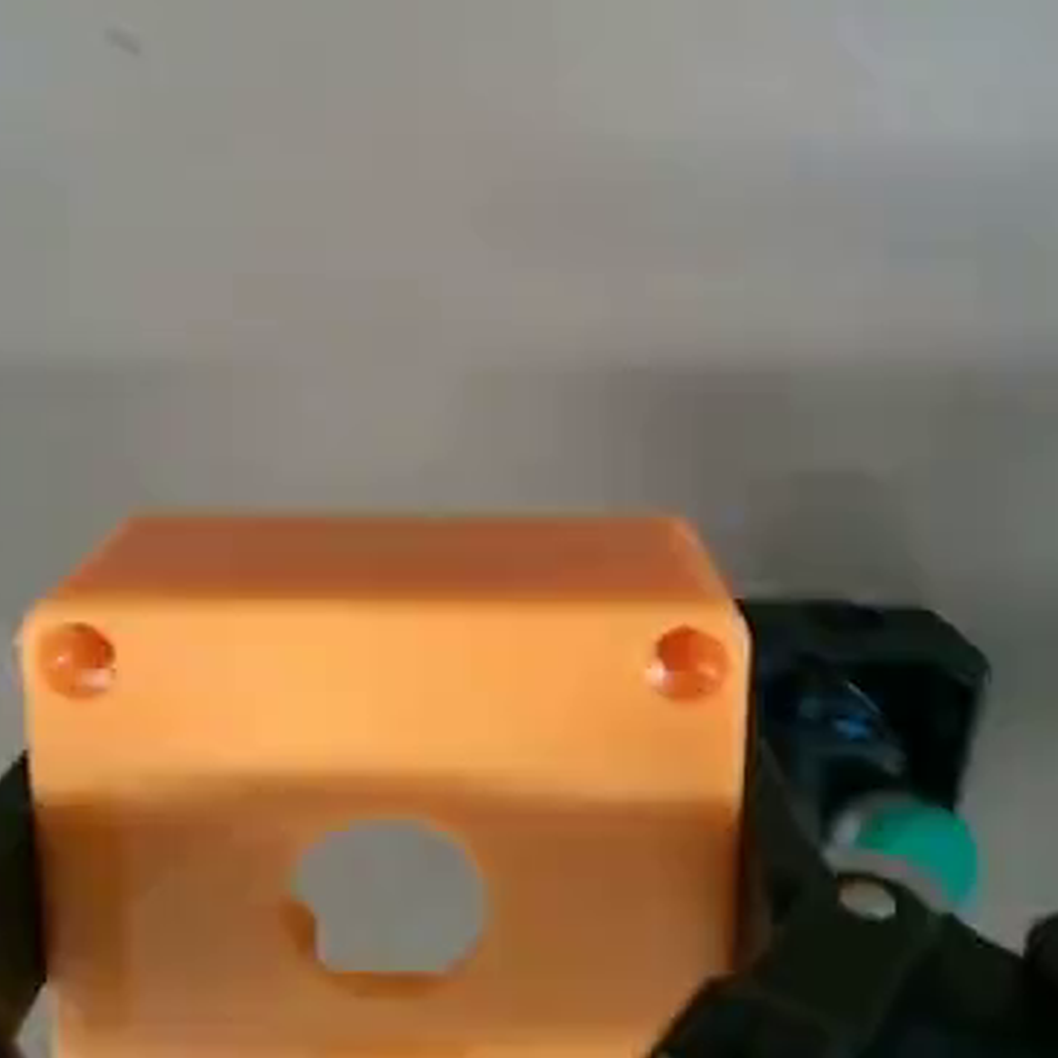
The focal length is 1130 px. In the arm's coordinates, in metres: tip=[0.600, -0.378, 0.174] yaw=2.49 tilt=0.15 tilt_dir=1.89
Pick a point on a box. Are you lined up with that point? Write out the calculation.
Box: at (385, 774)
Where the gripper would land: (378, 432)
Offset right in the image: about -0.003 m
Offset up in the image: about 0.018 m, after correcting for the viewing angle (in raw pixels, the point is below the landing spot)
Image right, in the arm's axes = (cos(yaw), sin(yaw)) = (cos(2.49), sin(2.49)) = (-0.795, 0.606)
Image up, in the arm's axes = (-sin(yaw), cos(yaw)) = (-0.606, -0.795)
Move = offset right * image right + offset up * image up = -0.003 * (-0.795, 0.606) + 0.018 * (-0.606, -0.795) = (-0.009, -0.016) m
Target = tip + move = (0.600, -0.378) + (-0.009, -0.016) = (0.591, -0.394) m
Length of the move = sqrt((-0.009)^2 + (-0.016)^2) = 0.018 m
Lined up (within 0.02 m)? 0.018 < 0.02, so yes
